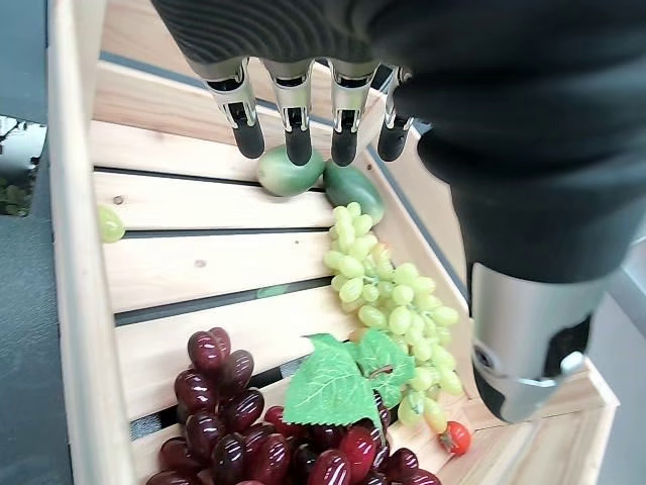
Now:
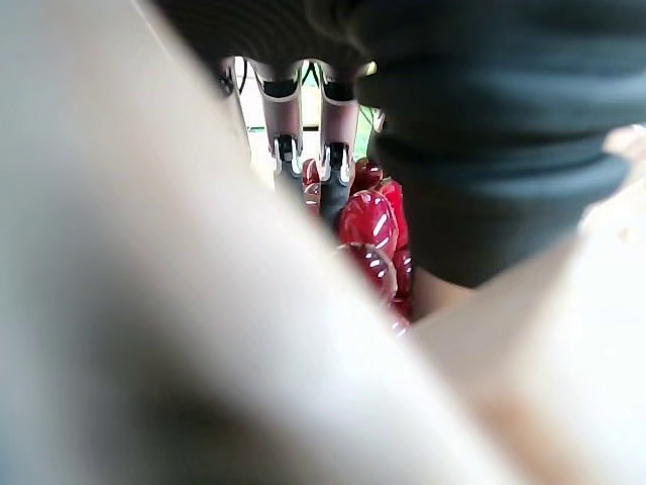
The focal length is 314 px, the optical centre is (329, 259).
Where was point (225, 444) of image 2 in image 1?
out of view
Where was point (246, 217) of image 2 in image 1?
out of view
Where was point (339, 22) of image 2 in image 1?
on the gripper
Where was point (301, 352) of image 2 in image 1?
out of view
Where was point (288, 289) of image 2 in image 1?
out of view
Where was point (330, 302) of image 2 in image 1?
out of view
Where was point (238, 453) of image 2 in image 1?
out of view
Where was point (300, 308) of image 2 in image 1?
out of view
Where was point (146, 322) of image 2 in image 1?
out of view
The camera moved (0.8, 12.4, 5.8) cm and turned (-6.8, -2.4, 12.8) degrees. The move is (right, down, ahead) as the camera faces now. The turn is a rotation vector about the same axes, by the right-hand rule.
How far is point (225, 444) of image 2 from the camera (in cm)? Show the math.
Same point in image 1: out of view, so can't triangulate
Estimated depth ≈ 5.9 cm
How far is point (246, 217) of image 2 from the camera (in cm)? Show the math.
Same point in image 1: out of view, so can't triangulate
Estimated depth ≈ 7.0 cm
